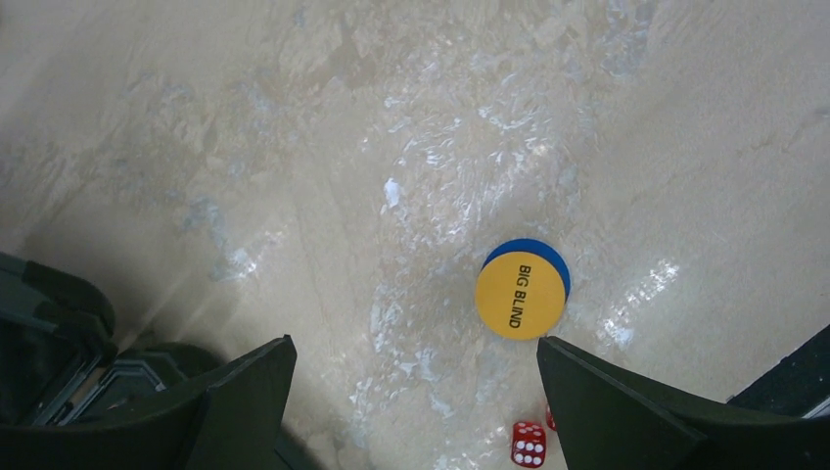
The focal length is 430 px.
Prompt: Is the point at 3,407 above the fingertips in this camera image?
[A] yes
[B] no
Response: [B] no

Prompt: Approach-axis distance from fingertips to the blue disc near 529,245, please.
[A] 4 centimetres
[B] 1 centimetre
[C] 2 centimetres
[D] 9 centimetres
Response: [D] 9 centimetres

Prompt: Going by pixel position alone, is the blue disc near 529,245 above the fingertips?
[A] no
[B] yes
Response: [B] yes

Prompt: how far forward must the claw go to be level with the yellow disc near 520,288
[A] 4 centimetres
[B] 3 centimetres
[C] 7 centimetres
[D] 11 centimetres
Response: [C] 7 centimetres

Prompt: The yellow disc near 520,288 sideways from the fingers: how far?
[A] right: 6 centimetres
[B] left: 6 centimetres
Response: [A] right: 6 centimetres

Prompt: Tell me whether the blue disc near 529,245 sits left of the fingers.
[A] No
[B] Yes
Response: [A] No

